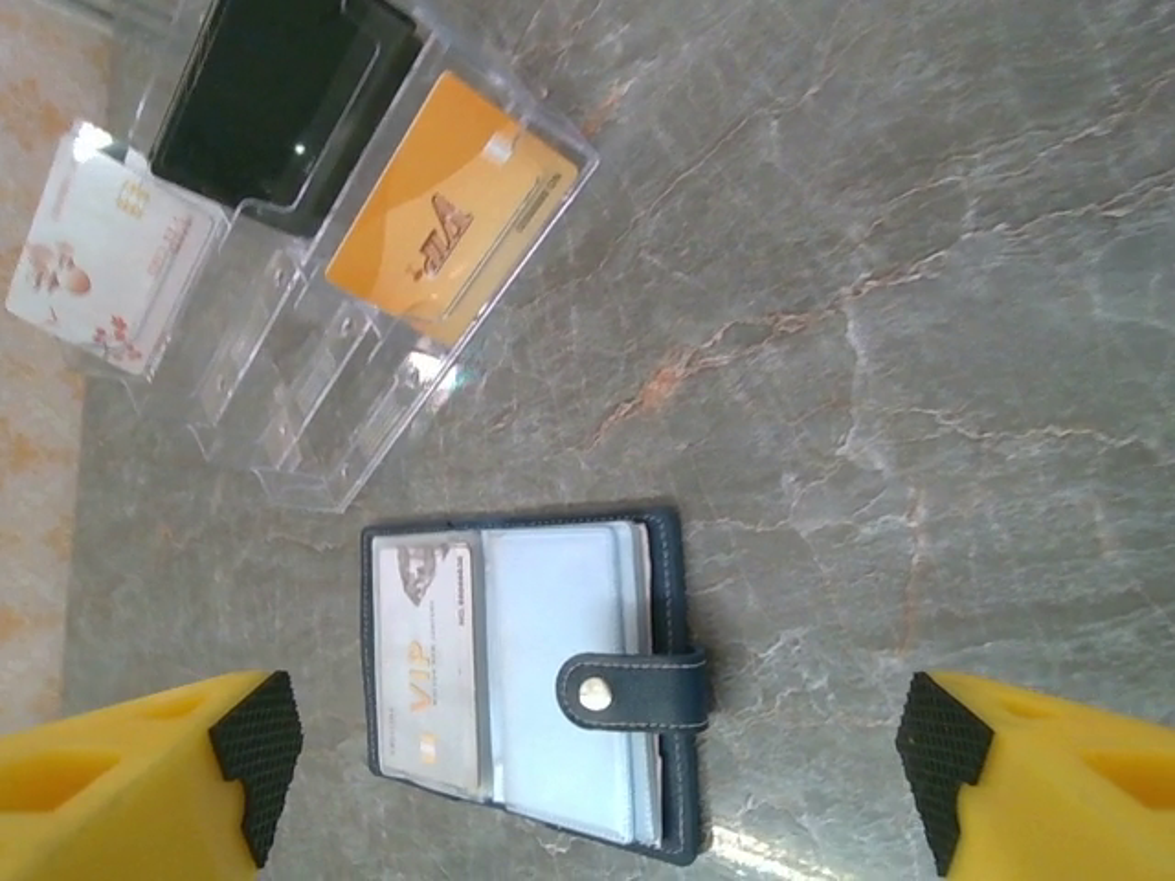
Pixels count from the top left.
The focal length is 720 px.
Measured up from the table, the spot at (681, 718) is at 1.8 cm.
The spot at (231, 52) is 9.3 cm above the table.
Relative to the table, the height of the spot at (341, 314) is 3.2 cm.
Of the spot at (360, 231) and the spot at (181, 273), the spot at (360, 231) is lower.
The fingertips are 11.5 cm off the table.
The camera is 19.0 cm above the table.
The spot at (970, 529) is 0.0 cm above the table.
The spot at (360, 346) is 2.0 cm above the table.
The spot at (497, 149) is 2.8 cm above the table.
